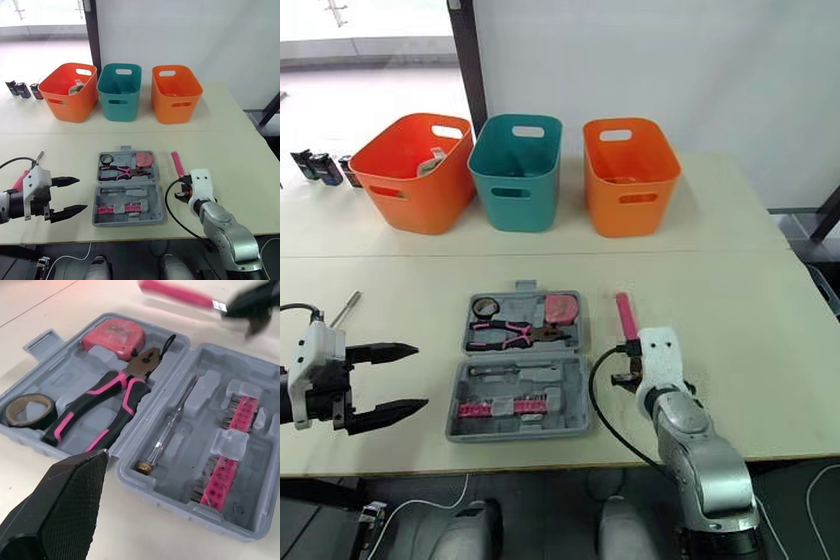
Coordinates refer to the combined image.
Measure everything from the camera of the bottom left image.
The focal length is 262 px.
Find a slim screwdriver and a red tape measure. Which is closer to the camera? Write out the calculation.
Slim screwdriver: pixel (166, 431), depth ≈ 23.4 cm
Red tape measure: pixel (113, 336), depth ≈ 29.5 cm
Compare the depths: 23.4 < 29.5
Closer to the camera: slim screwdriver
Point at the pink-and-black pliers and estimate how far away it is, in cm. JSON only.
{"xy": [89, 400], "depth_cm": 24.3}
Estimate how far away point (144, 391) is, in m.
0.256
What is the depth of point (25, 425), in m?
0.221
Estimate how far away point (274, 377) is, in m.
0.288
